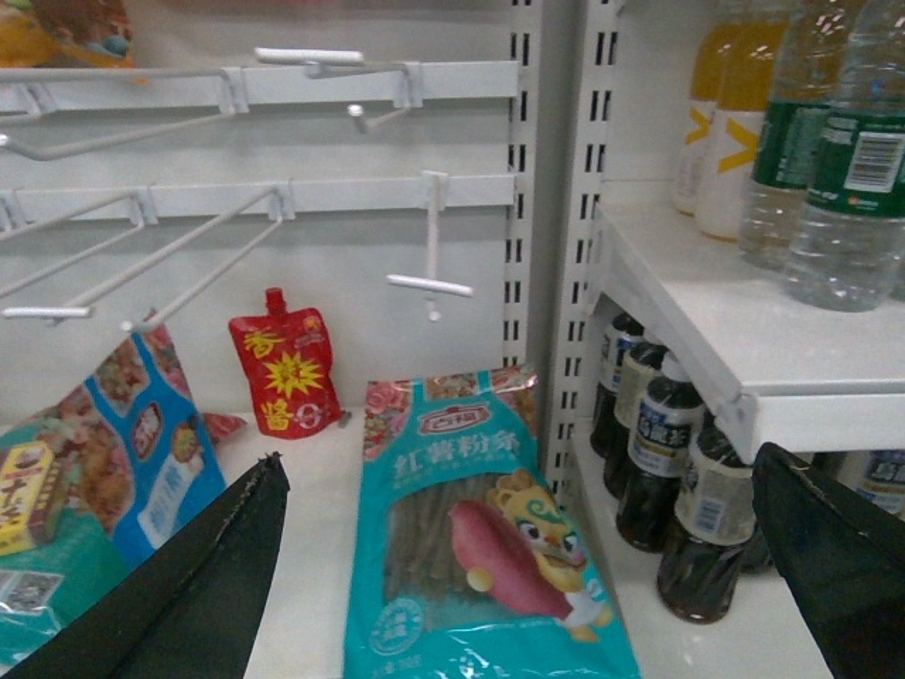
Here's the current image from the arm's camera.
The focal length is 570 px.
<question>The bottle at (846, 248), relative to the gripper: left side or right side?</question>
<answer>Right</answer>
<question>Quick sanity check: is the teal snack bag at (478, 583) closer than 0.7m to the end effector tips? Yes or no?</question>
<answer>Yes</answer>
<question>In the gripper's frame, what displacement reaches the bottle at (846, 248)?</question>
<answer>0.223m to the right; 0.046m down; 0.246m forward</answer>
